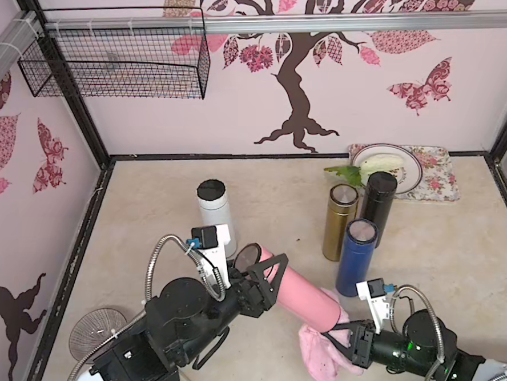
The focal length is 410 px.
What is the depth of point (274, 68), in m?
1.069
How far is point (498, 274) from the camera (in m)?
0.986
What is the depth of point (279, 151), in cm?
124.0
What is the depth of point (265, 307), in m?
0.598
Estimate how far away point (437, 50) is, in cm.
103.6
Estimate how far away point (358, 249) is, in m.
0.811
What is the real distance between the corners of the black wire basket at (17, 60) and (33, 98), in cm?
8.0
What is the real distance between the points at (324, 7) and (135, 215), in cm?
70.4
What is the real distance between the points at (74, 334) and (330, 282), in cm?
55.5
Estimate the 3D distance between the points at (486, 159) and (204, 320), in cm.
105.8
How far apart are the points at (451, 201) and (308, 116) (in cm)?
46.0
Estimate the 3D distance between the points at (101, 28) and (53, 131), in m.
0.274
